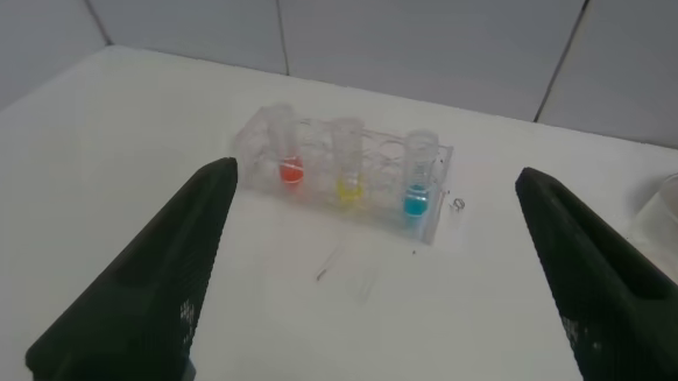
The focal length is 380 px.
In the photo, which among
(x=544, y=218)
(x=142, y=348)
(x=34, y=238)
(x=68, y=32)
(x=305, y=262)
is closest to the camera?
(x=142, y=348)

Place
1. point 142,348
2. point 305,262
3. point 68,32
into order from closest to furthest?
point 142,348
point 305,262
point 68,32

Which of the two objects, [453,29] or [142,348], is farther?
[453,29]

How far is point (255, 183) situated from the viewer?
1.612 feet

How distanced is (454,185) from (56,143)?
589 mm

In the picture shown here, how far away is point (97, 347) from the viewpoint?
6.2 cm

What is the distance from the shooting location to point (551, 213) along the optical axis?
3.86 inches

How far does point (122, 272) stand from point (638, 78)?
57.4 centimetres

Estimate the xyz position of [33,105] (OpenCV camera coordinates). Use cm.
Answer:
(-52.4, -14.6, 65.0)

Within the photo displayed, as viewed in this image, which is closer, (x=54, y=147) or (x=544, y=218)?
(x=544, y=218)

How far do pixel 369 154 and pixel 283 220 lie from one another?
0.484 feet

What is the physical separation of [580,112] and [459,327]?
13.96 inches

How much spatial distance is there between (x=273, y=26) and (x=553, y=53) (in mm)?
402

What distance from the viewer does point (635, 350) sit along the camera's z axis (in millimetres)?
69

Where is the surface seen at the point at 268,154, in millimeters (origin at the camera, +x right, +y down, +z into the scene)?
(-95, -49, 516)

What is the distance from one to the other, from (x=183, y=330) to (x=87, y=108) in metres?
0.693

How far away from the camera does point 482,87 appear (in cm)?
53.7

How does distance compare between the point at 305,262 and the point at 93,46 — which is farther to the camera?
the point at 93,46

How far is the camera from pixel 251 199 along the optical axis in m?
0.478

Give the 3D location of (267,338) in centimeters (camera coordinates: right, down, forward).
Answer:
(-6.8, 14.1, 35.9)

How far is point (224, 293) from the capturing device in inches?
15.61

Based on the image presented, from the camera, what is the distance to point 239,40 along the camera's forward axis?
63.7 centimetres

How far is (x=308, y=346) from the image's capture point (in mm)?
350
